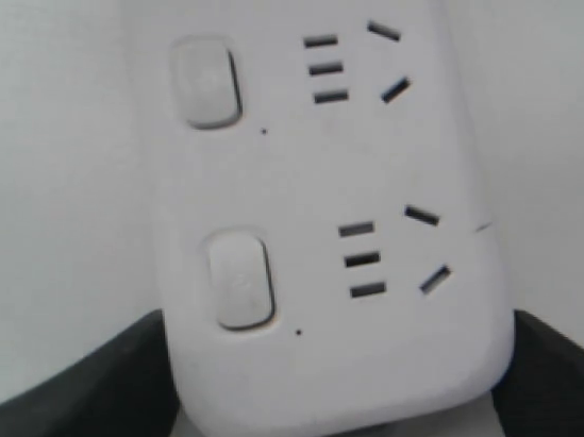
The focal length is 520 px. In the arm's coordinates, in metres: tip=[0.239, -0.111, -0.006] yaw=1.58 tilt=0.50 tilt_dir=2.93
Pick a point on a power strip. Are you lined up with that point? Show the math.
Power strip: at (338, 213)
Where the gripper would land: (343, 371)
Gap right in the picture ≈ -0.004 m
Gap up in the picture ≈ 0.033 m
Picture right, in the arm's axes = (cos(yaw), sin(yaw)) = (cos(1.58), sin(1.58)) = (-0.009, 1.000)
Picture up, in the arm's axes = (-sin(yaw), cos(yaw)) = (-1.000, -0.009)
Move = gap right · picture right + gap up · picture up = -0.004 · (-0.009, 1.000) + 0.033 · (-1.000, -0.009) = (-0.033, -0.004) m
Target = tip + move = (0.239, -0.111) + (-0.033, -0.004) = (0.206, -0.115) m
Length of the move = √((-0.033)² + (-0.004)²) = 0.033 m
Lined up (within 0.02 m)? 0.033 ≥ 0.02, so no
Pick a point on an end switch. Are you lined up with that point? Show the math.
End switch: at (242, 280)
Where the gripper would land: (343, 371)
Gap right in the picture ≈ -0.022 m
Gap up in the picture ≈ 0.019 m
Picture right, in the arm's axes = (cos(yaw), sin(yaw)) = (cos(1.58), sin(1.58)) = (-0.009, 1.000)
Picture up, in the arm's axes = (-sin(yaw), cos(yaw)) = (-1.000, -0.009)
Move = gap right · picture right + gap up · picture up = -0.022 · (-0.009, 1.000) + 0.019 · (-1.000, -0.009) = (-0.019, -0.022) m
Target = tip + move = (0.239, -0.111) + (-0.019, -0.022) = (0.220, -0.133) m
Length of the move = √((-0.019)² + (-0.022)²) = 0.029 m
Lined up (within 0.02 m)? 0.029 ≥ 0.02, so no
